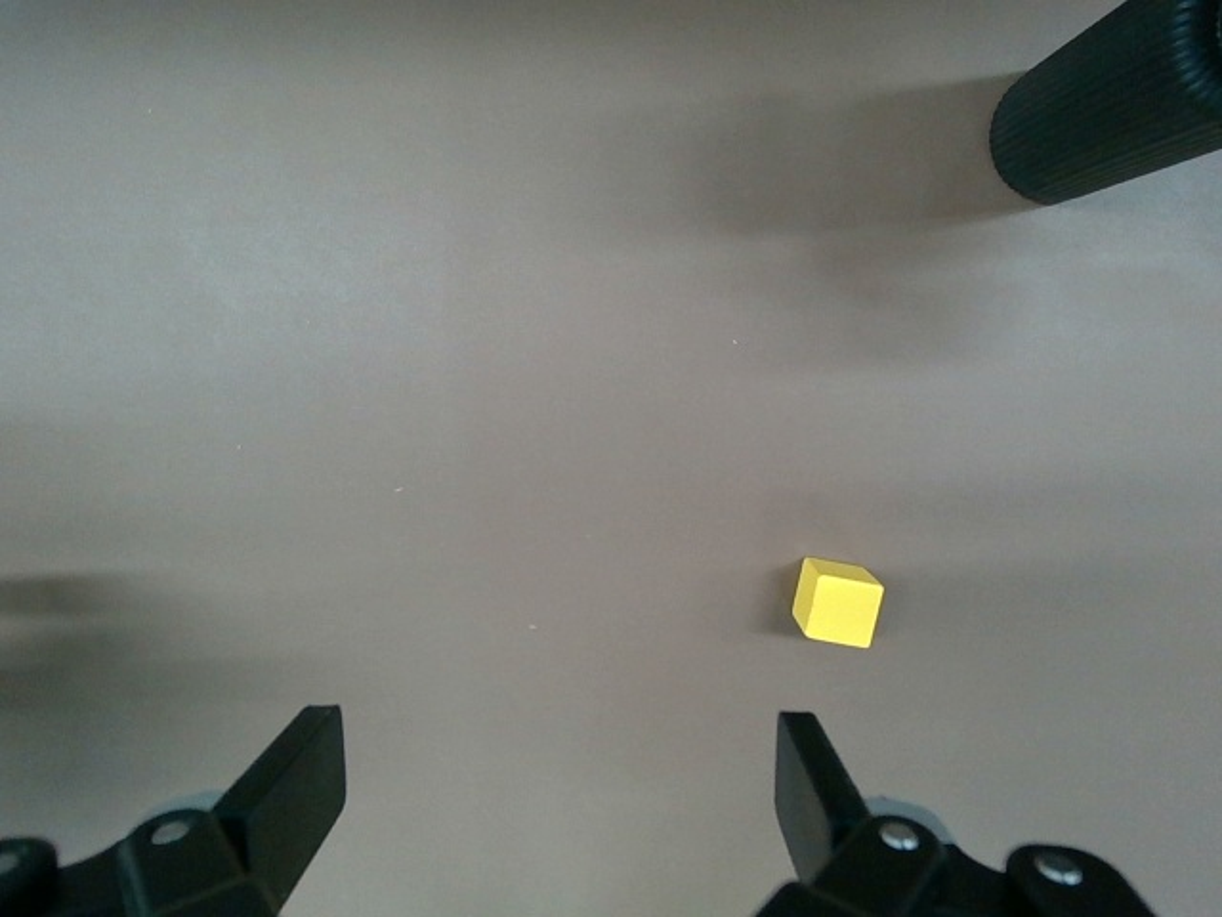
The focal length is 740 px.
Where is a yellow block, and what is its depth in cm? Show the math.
Position in the image: (837, 600)
Edges: (797, 595), (878, 611)
Size in the image = sqrt((878 - 797)^2 + (611 - 595)^2) = 83 px
Actual size ≈ 5.8 cm
Depth = focal length * actual size / size in the image = 740 * 5.8 / 83 = 51.7 cm
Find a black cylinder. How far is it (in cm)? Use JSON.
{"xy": [1121, 106], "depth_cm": 39.3}
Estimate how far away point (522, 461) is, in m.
0.573
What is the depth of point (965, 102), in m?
0.525
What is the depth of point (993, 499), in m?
0.569
